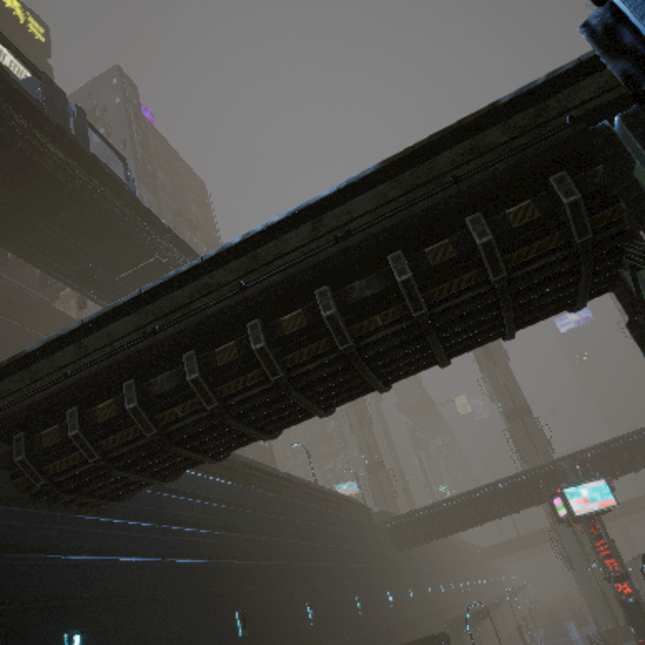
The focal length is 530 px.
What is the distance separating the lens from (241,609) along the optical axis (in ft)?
52.4

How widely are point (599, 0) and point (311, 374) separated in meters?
6.76

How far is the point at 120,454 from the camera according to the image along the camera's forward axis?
10204mm

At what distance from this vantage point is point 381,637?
25484 millimetres

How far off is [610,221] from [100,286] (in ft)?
69.7

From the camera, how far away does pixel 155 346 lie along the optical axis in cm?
977

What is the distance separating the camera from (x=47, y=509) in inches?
441

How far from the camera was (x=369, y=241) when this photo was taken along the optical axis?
894 cm

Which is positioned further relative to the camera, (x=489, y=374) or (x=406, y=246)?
(x=489, y=374)

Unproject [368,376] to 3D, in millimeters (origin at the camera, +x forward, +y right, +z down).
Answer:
(9754, 847, 1035)

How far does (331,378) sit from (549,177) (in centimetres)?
482

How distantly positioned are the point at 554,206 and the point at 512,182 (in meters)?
0.76

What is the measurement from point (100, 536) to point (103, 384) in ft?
14.1

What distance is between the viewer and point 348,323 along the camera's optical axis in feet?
29.6

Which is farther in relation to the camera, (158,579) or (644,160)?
(158,579)

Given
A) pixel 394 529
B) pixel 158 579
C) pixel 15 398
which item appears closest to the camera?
pixel 15 398

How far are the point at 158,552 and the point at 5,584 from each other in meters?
4.59

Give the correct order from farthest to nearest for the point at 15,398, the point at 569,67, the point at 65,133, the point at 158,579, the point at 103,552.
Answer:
the point at 65,133
the point at 158,579
the point at 103,552
the point at 15,398
the point at 569,67

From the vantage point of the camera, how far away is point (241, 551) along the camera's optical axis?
56.3 ft

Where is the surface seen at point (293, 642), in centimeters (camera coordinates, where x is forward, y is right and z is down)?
(1788, -105, 1149)

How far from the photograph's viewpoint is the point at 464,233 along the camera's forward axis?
28.2ft

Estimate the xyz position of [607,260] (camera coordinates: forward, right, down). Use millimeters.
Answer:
(8716, 4622, -967)

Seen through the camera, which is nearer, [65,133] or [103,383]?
[103,383]
